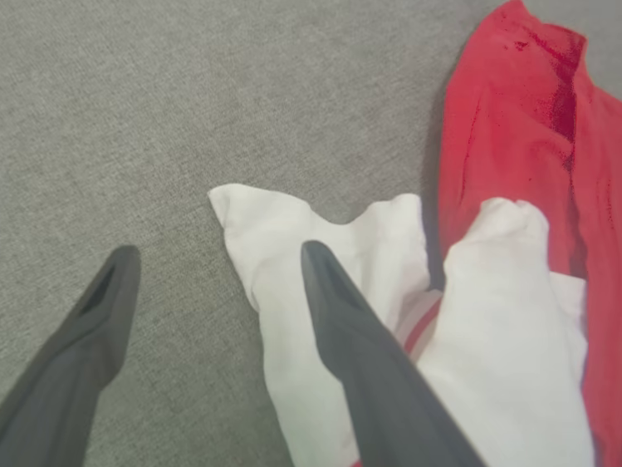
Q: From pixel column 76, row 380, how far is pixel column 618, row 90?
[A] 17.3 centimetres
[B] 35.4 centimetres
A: [B]
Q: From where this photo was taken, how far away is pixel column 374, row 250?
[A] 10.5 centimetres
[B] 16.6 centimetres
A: [B]
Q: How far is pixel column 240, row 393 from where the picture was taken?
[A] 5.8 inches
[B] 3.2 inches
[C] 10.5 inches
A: [A]
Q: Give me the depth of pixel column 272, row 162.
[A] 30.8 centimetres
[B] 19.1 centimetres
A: [B]
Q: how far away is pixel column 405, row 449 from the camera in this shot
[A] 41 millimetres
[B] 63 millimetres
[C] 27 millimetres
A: [B]
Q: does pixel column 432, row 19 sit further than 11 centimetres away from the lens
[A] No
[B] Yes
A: [B]
